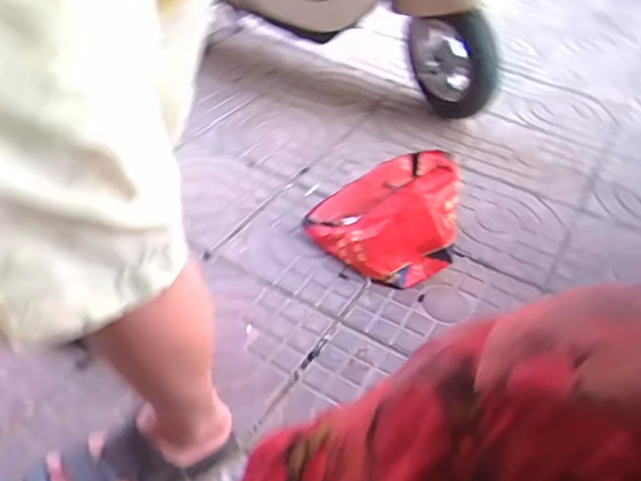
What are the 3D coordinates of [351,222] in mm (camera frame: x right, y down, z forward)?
(65, -39, 1243)

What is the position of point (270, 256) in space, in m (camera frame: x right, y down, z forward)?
(-0.105, 0.032, 1.213)

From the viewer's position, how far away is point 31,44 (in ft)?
1.020

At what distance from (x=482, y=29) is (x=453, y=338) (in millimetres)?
1477

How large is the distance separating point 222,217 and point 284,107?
0.484 metres

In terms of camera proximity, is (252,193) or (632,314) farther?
(252,193)

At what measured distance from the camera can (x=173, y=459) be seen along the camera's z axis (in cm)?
81.3

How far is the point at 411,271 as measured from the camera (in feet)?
3.856

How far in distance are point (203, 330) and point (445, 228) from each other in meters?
0.680

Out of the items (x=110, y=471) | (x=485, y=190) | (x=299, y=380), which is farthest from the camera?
(x=485, y=190)

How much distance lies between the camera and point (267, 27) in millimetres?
1831

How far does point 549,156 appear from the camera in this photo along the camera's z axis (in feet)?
5.370

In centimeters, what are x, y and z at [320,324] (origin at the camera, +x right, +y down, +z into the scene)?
(0.1, 15.8, 108.9)

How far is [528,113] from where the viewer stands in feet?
6.071

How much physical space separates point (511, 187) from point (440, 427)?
4.517 feet

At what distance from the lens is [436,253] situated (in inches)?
46.33

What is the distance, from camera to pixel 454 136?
5.545 ft

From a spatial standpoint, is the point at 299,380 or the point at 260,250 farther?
the point at 260,250

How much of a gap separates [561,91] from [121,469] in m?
1.864

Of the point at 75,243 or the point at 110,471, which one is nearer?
the point at 75,243

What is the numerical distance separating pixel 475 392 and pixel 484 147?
154.4 cm

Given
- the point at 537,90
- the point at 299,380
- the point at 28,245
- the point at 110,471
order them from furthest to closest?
the point at 537,90
the point at 299,380
the point at 110,471
the point at 28,245

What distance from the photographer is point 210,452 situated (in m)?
0.828
